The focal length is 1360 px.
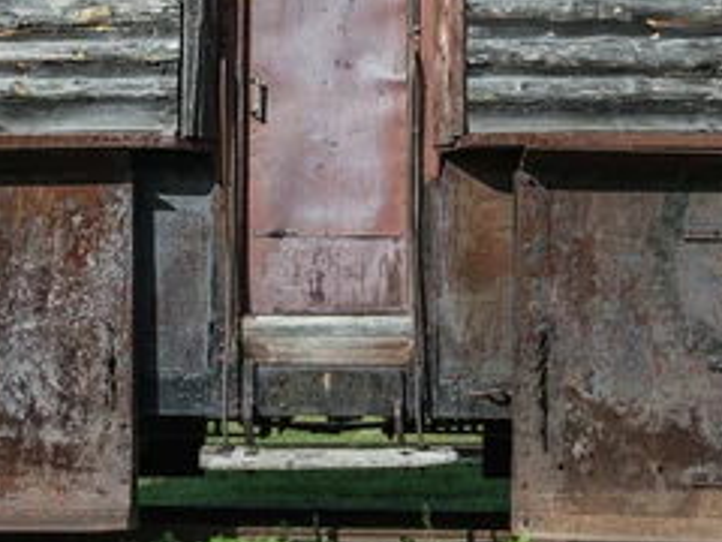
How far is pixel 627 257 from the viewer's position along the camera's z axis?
6.80 m

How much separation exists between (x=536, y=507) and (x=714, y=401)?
1.01 m

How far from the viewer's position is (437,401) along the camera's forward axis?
706 cm

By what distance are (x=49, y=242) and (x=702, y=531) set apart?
3519 mm

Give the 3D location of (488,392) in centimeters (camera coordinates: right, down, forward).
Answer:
(65, 61, 701)

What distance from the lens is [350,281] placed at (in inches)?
286

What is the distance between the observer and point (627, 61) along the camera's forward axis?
22.9 feet

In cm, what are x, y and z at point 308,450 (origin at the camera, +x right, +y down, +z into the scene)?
(-26, 86, 660)

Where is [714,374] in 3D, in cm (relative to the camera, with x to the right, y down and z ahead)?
(173, 50, 680)

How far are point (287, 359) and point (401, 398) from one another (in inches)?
24.5

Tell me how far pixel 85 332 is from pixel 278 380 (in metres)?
1.02

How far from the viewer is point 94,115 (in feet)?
22.8

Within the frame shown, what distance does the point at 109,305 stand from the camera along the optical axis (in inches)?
267

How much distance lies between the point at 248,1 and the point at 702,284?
110 inches

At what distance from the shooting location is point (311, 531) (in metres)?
7.21

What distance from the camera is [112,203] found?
6851 mm

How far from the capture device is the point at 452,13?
6956 mm

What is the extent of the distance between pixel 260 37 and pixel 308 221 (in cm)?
103
